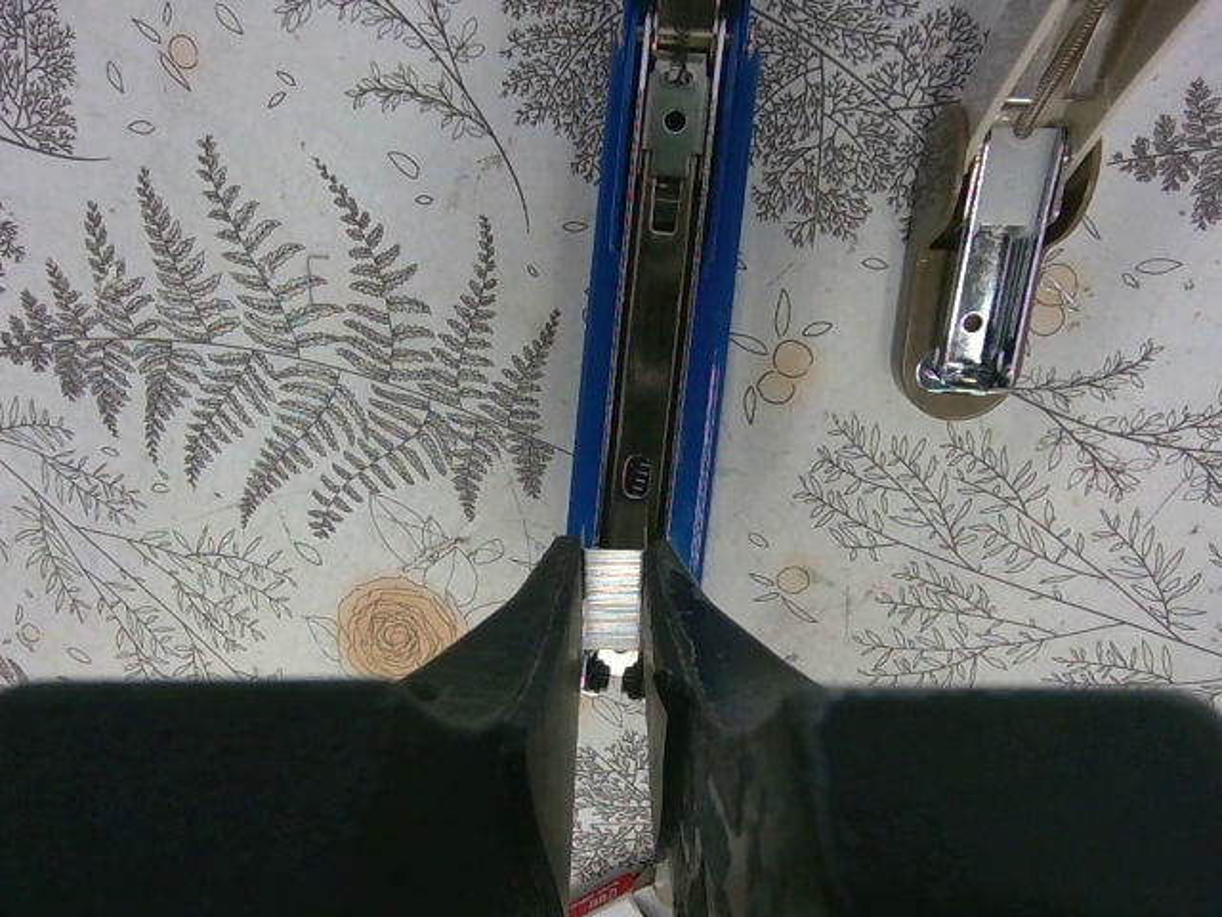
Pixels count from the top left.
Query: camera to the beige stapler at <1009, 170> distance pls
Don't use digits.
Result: fourteen centimetres
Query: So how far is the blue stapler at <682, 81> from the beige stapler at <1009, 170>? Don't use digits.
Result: seven centimetres
